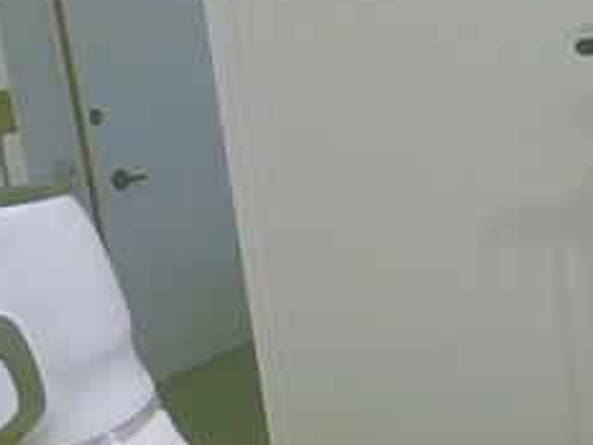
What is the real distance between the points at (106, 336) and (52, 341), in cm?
2.9
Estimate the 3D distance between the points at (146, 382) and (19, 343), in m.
0.090
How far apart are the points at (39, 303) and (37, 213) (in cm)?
4.4
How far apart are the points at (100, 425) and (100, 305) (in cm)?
6.3
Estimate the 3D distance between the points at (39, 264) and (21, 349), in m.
0.043
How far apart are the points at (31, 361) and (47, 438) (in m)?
0.053
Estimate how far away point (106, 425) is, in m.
0.523
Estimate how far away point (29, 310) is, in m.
0.492
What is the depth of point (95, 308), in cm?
51.2
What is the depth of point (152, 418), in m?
0.545
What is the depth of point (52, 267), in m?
0.495
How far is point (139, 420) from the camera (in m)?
0.536
